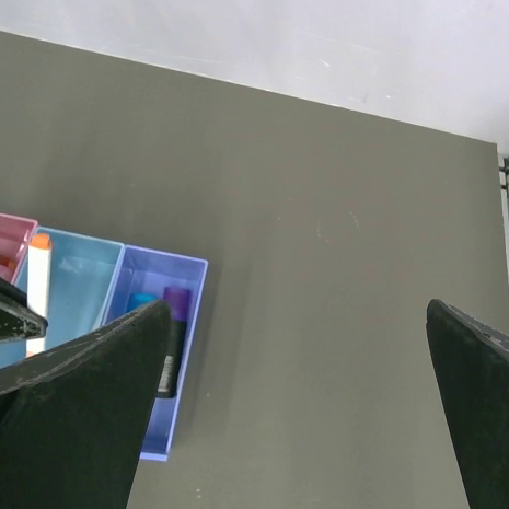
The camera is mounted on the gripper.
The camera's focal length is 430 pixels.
Relative to my fingers, the purple-blue bin at [149, 270] is on my left.
To be level with the pink bin at [3, 234], the gripper must still advance 192 millimetres.
The axial distance from the jaws to the purple-blue bin at [149, 270] is 182 millimetres.
